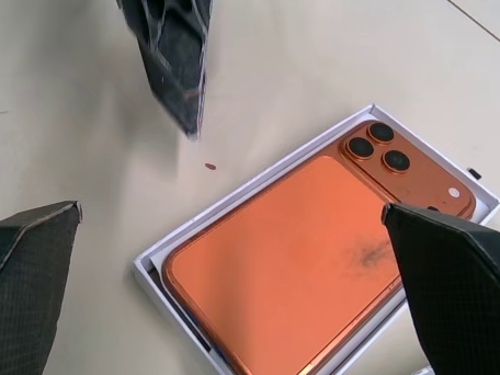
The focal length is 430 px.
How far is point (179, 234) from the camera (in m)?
0.222
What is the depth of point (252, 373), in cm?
17.9
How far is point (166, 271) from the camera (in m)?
0.202
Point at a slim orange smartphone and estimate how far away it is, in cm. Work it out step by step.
Location: (283, 277)
Edges: (263, 190), (376, 308)
Size in the image = sqrt((376 - 263)^2 + (308 - 190)^2) = 163 px
True size: about 7.8 cm
Depth = focal length * true size / size in the image = 430 * 7.8 / 163 = 20.6 cm
